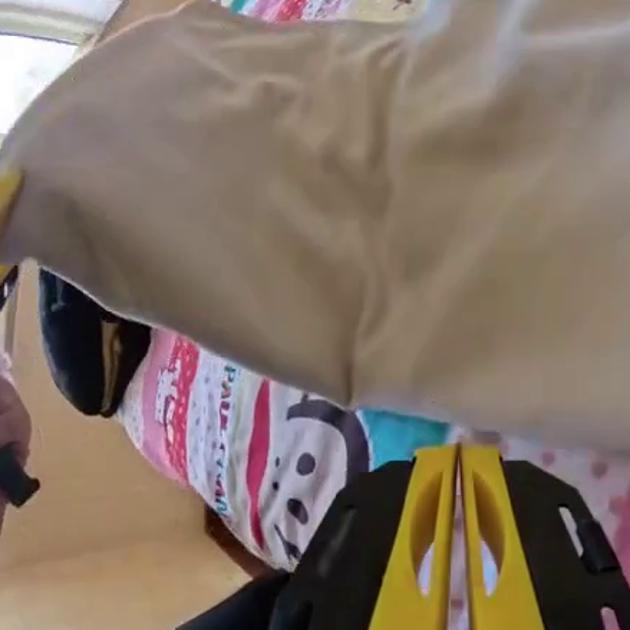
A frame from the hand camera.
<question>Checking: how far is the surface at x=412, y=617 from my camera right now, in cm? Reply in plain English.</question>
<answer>Along the camera's viewing axis, the surface at x=412, y=617 is 5.5cm out.</answer>
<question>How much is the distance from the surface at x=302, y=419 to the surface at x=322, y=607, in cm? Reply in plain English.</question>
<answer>Between the surface at x=302, y=419 and the surface at x=322, y=607, the distance is 27.0cm.</answer>
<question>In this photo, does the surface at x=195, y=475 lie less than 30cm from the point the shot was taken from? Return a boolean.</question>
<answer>false</answer>
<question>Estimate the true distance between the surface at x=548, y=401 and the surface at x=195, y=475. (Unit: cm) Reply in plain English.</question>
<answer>The Euclidean distance from the surface at x=548, y=401 to the surface at x=195, y=475 measures 46.6cm.</answer>
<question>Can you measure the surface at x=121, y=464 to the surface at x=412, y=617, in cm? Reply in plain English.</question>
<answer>The straight-line distance between the surface at x=121, y=464 and the surface at x=412, y=617 is 197.1cm.</answer>
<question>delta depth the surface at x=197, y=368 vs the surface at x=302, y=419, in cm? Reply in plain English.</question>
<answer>Along the optical axis, the surface at x=197, y=368 is offset behind the surface at x=302, y=419 by 20.6cm.</answer>
